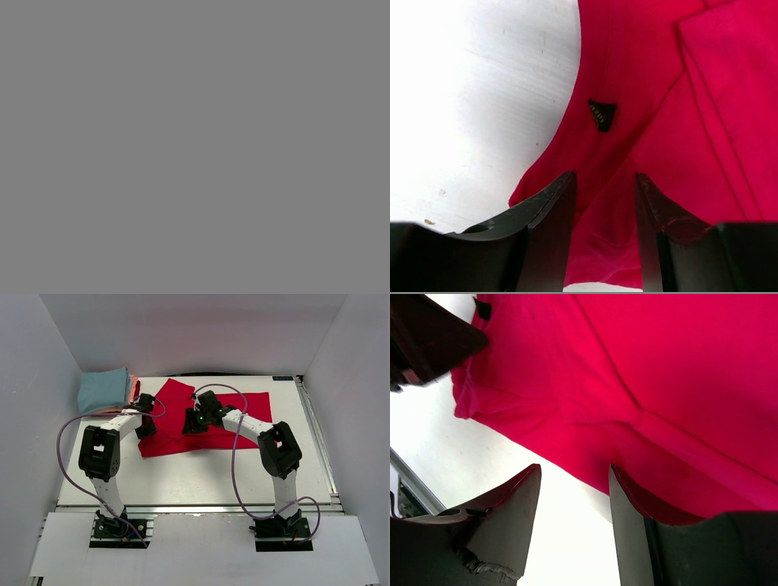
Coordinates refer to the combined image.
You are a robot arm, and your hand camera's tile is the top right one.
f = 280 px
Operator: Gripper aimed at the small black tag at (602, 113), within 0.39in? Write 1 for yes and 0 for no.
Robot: 0
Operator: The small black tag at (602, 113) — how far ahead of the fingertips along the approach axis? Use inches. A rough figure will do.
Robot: 1in.
